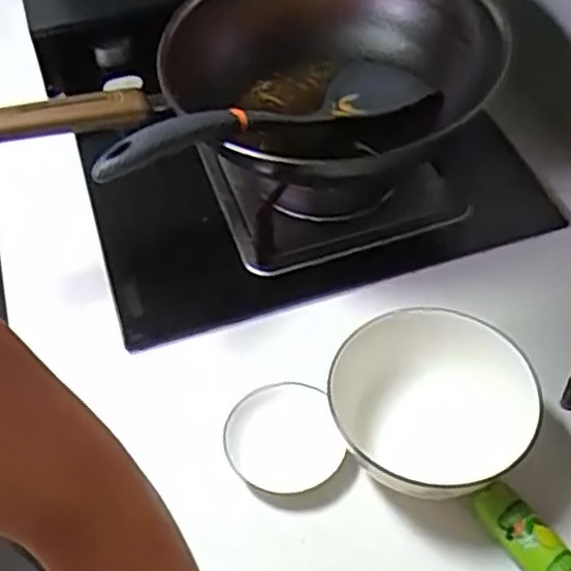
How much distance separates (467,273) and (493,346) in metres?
0.150

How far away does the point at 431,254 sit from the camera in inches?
29.04

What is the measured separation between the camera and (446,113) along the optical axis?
2.365 feet

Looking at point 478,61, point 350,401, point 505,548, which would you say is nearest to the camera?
point 505,548

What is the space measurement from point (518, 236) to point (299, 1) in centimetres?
33.9

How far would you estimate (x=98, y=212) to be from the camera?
779 mm

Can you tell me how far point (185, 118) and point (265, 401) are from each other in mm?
240

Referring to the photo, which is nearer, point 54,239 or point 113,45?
point 54,239

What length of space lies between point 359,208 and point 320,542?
1.126 ft

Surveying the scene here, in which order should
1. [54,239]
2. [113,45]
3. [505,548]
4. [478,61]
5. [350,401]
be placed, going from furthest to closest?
1. [113,45]
2. [54,239]
3. [478,61]
4. [350,401]
5. [505,548]

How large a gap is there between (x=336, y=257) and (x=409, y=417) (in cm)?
20.2

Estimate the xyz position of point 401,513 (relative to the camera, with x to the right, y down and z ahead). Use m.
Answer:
(0.088, 0.174, 0.561)

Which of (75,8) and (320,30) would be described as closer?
(320,30)

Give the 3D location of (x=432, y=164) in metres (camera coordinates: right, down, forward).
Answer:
(0.145, -0.119, 0.756)

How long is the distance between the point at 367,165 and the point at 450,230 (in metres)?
0.176

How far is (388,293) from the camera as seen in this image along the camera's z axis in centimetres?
71.5

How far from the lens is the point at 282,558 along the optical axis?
569 mm

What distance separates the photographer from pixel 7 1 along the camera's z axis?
3.645 ft

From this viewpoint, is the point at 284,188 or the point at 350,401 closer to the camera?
the point at 350,401

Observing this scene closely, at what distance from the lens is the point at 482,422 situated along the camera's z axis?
581 mm

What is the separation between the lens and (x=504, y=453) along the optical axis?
57.7 cm

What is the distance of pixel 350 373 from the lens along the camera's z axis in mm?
604

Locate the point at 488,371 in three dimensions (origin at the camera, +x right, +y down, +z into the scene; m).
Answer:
(0.158, 0.067, 0.581)
